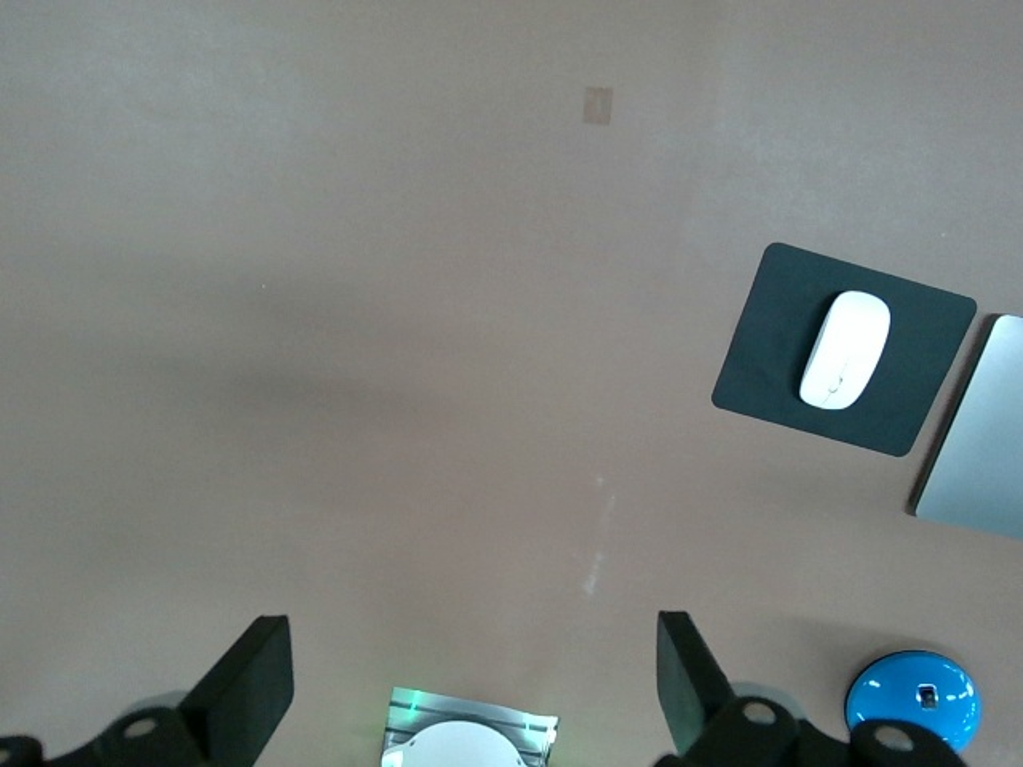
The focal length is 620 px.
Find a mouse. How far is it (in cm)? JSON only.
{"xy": [844, 347], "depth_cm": 55.2}
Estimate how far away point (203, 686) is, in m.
0.12
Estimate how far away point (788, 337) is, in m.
0.58
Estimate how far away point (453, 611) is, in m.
0.67
